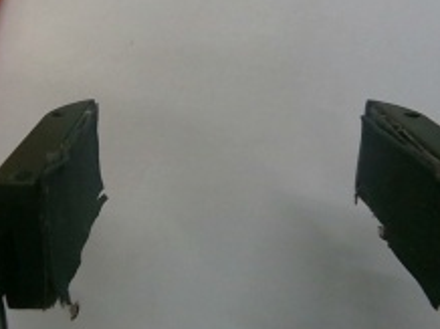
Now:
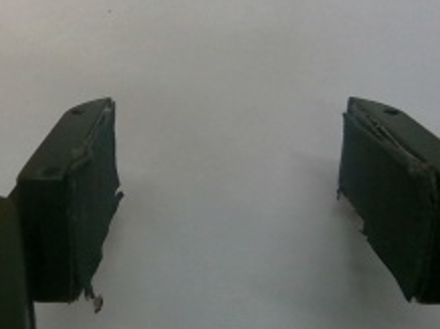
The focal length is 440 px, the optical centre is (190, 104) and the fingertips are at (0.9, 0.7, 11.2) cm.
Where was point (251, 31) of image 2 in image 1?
[264, 61]
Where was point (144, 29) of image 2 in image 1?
[164, 59]
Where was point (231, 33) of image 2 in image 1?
[245, 63]
